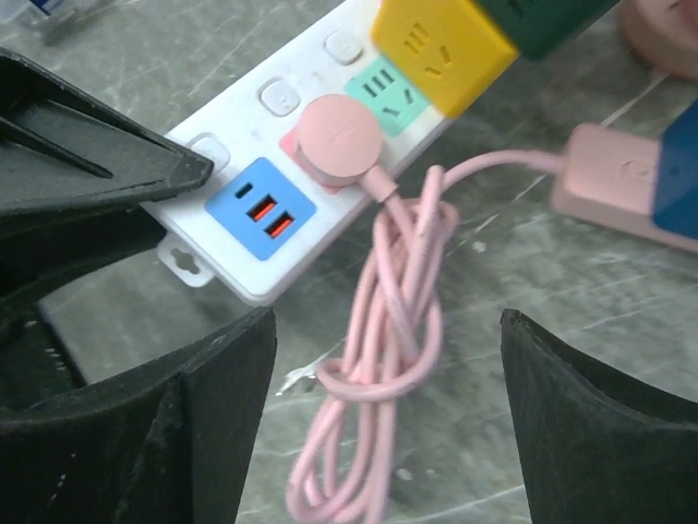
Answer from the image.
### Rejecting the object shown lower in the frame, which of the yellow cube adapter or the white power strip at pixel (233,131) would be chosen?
the yellow cube adapter

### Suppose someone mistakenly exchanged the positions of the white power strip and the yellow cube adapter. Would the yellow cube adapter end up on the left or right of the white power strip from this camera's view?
left

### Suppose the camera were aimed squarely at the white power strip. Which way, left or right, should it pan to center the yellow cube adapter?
right

